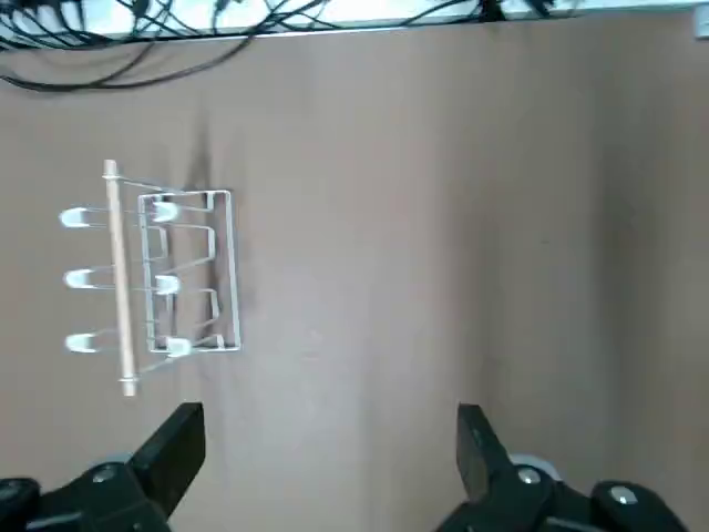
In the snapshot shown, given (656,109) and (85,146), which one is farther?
(85,146)

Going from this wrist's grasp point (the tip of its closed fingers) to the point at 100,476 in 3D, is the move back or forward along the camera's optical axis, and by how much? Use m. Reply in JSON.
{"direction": "back", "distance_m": 0.060}

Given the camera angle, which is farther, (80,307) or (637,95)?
(80,307)

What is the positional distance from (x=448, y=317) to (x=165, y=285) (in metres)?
0.37

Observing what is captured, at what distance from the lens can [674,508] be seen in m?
0.59

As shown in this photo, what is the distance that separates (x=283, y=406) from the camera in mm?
626

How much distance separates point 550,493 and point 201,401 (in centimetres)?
62.5

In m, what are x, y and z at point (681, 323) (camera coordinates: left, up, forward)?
(-0.442, -0.070, 0.578)

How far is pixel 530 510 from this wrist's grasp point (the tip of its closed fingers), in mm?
84

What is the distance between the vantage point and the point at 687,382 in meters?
0.58

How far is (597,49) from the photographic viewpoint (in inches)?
22.32

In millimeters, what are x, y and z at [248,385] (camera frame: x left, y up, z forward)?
(158, -166, 628)

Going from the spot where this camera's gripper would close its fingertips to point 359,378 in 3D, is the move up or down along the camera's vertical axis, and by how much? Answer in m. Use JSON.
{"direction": "down", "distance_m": 0.102}

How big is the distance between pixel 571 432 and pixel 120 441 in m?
0.66

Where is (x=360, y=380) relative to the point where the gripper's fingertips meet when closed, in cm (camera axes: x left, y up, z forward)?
(-1.4, -10.5, 46.1)

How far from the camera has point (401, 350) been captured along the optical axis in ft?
2.00

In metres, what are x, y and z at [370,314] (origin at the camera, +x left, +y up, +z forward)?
(-0.020, -0.060, 0.610)

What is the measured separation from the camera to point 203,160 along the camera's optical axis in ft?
2.00

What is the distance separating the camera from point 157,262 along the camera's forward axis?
624 mm

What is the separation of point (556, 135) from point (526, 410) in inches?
15.01

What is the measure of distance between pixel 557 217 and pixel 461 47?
0.27 meters

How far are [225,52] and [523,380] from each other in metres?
0.62

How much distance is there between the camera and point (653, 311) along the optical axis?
581 mm

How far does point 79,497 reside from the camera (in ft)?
0.30
